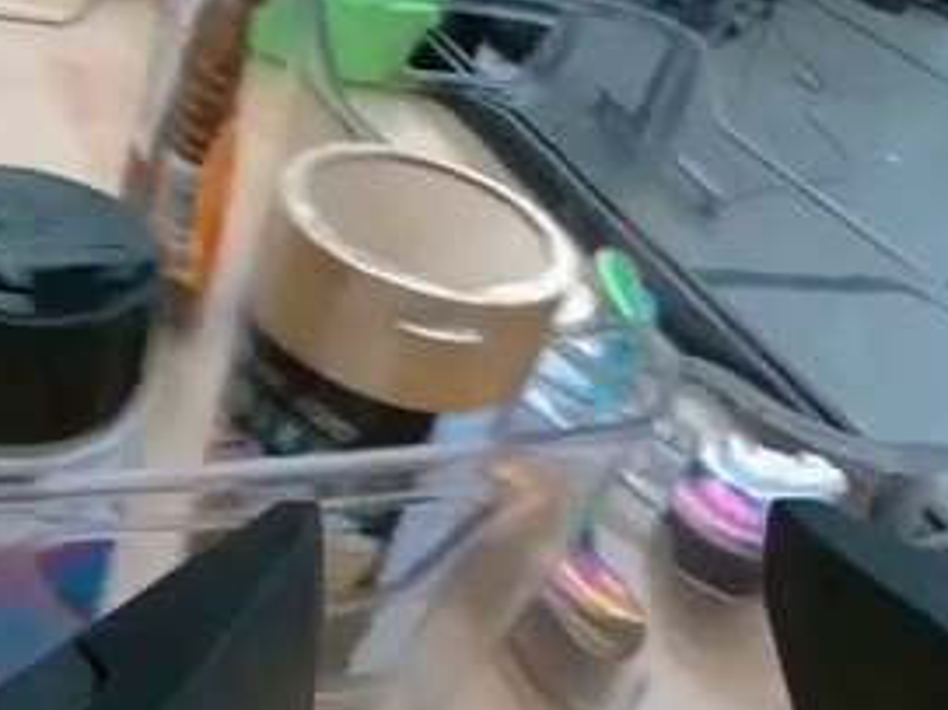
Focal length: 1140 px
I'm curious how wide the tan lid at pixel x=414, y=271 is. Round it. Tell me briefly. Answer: 5cm
